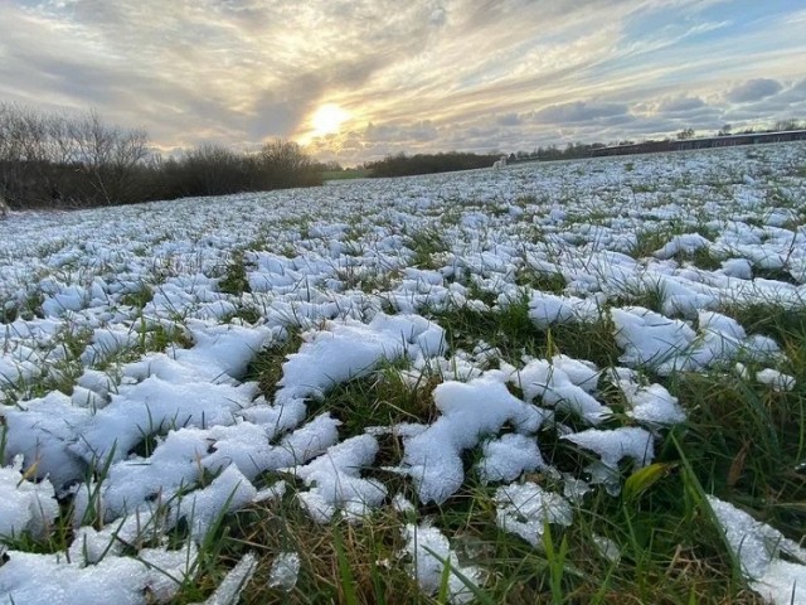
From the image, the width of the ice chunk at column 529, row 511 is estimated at 7.0cm.
